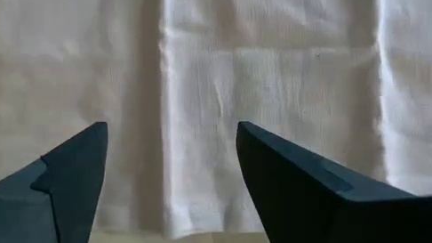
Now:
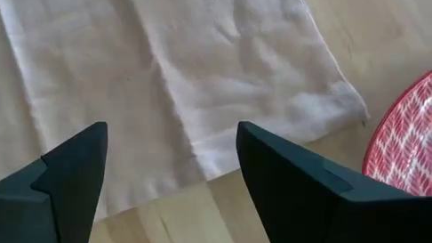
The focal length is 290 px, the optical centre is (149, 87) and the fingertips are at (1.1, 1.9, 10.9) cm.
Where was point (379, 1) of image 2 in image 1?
out of view
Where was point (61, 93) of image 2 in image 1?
[210, 36]
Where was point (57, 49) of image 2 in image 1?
out of view
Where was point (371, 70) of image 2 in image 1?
out of view
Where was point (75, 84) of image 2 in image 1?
[234, 31]
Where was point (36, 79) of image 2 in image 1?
[180, 0]
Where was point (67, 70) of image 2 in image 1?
[230, 7]
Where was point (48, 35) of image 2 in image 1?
out of view
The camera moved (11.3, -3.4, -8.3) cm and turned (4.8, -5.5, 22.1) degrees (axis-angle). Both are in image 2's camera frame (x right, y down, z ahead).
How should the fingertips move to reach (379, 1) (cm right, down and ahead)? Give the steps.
Same point in image 1: out of view, so can't triangulate
Depth ≈ 20.5 cm
Right of the camera ≈ 16.5 cm
Down from the camera ≈ -6.1 cm
From the fingertips = (right, down, depth) - fingertips = (16.5, -6.1, 20.5) - (1.1, 1.9, 10.9) = (15.4, -8.0, 9.6) cm
If I closed now, would that point be between the fingertips? no
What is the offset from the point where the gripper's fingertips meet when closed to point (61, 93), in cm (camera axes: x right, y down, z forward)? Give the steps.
Same point in image 1: (210, 36)
Lens distortion: small
Corrected for the turn = (210, 36) rotated by (-4.8, 5.5, -22.1) degrees = (218, 35)
Disparity in x = 218 - 61 = 157 px
Pixels from centre = 218 - 149 = 69 px
Depth = (focal length * move right - pixels from centre * move ahead) / disparity = (290 * 11.3 - 69 * (-8.3)) / 157 = (3277 - (-572.7)) / 157 = 3849.7 / 157 = 24.5 cm
Right of the camera = (x - centre x) * depth / focal length = (61 - 149) * 24.5 / 290 = -7.4 cm
Down from the camera = (y - centre y) * depth / focal length = (93 - 87) * 24.5 / 290 = 0.5 cm
From the fingertips = (right, down, depth) - fingertips = (-7.4, 0.5, 24.5) - (1.1, 1.9, 10.9) = (-8.5, -1.4, 13.6) cm
If I closed now, would that point be between the fingertips? no
